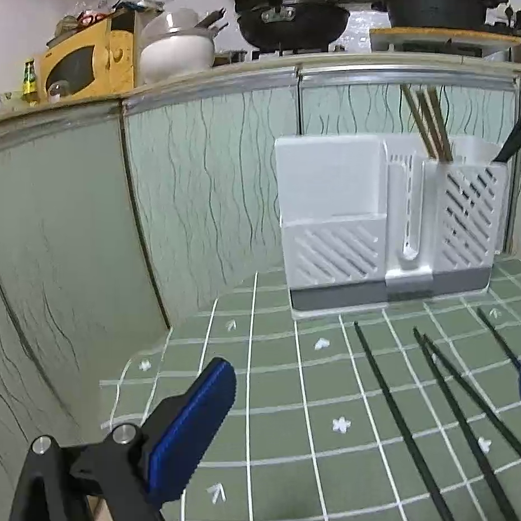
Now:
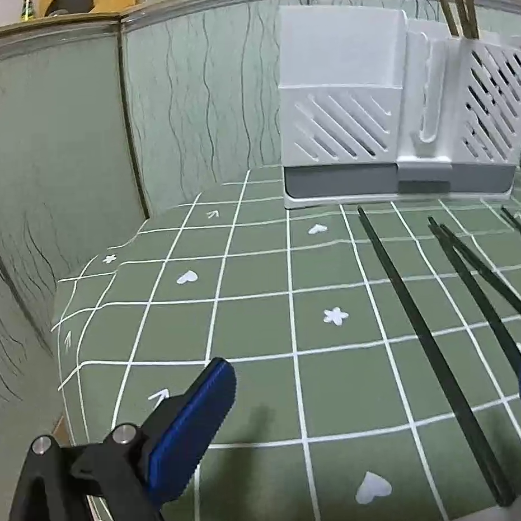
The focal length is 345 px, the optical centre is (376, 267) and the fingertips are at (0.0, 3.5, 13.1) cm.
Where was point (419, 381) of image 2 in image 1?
[404, 473]
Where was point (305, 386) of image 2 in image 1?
[323, 479]
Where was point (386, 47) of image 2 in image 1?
[371, 179]
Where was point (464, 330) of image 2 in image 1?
[438, 431]
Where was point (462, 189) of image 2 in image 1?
[444, 292]
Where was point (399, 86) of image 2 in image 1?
[384, 214]
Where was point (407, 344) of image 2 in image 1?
[395, 445]
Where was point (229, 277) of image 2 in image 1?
[254, 391]
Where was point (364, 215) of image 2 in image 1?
[359, 327]
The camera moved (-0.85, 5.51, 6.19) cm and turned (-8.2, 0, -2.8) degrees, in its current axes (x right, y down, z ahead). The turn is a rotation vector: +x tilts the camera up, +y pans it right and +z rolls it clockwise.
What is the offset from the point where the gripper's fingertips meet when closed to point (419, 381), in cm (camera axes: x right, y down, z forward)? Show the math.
In image 1: (404, 473)
Lens distortion: too large to triangulate
Estimated depth ≈ 16.3 cm
Right of the camera ≈ 2.2 cm
Down from the camera ≈ 5.7 cm
From the fingertips = (right, down, depth) - fingertips = (2.2, 5.7, 16.3) - (0.0, 3.5, 13.1) = (2.2, 2.2, 3.2) cm
Between the fingers? no
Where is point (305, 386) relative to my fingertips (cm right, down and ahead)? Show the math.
In image 1: (323, 479)
Lens distortion: too large to triangulate
Estimated depth ≈ 15.7 cm
Right of the camera ≈ -3.4 cm
Down from the camera ≈ 5.8 cm
From the fingertips = (right, down, depth) - fingertips = (-3.4, 5.8, 15.7) - (0.0, 3.5, 13.1) = (-3.4, 2.3, 2.6) cm
Between the fingers? no
